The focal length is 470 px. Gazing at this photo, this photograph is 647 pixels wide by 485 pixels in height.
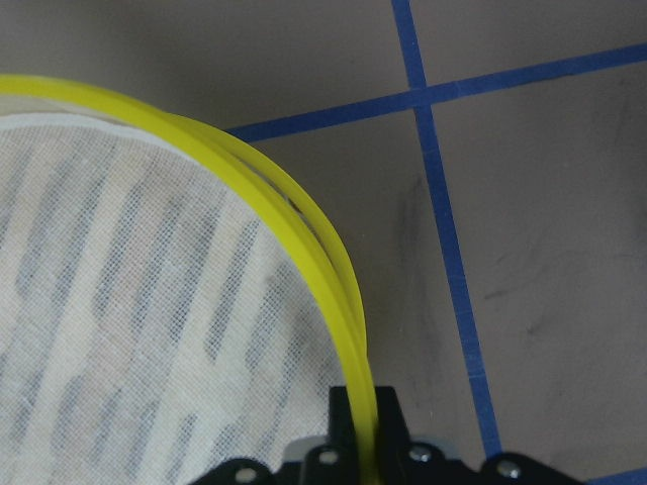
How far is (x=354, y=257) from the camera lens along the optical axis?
266 mm

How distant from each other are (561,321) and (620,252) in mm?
52

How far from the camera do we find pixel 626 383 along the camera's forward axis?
26.7 centimetres

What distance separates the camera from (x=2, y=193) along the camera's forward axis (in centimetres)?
16.7

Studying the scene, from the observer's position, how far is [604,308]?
26.8 cm

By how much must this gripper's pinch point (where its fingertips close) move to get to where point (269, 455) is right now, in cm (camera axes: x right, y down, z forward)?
(-3.2, 1.7, 0.5)

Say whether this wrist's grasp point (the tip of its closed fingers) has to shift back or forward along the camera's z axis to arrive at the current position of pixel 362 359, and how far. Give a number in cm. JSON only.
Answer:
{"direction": "back", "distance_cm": 3.2}

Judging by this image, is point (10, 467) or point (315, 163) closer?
point (10, 467)

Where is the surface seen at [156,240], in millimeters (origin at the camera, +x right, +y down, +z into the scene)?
(-61, -1, 169)

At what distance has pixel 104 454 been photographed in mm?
176

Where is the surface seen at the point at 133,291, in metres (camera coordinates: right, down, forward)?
(-0.071, 0.018, 0.173)

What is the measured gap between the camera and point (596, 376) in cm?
26.7

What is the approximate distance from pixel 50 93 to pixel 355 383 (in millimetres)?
113

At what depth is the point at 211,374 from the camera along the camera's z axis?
0.565 ft

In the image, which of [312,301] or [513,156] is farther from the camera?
[513,156]

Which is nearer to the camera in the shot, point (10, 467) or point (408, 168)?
point (10, 467)

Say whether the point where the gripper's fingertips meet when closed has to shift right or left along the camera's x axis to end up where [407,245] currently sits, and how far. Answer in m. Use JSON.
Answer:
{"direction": "right", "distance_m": 0.035}

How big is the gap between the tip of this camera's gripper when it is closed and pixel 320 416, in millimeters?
14

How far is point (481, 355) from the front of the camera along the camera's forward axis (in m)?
0.27

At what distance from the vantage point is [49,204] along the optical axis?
0.554 ft

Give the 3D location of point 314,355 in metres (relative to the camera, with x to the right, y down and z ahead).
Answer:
(-0.004, 0.039, 0.162)

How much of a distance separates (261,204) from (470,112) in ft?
0.62

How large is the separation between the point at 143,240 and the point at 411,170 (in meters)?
0.16

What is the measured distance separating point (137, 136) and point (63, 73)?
0.499 ft
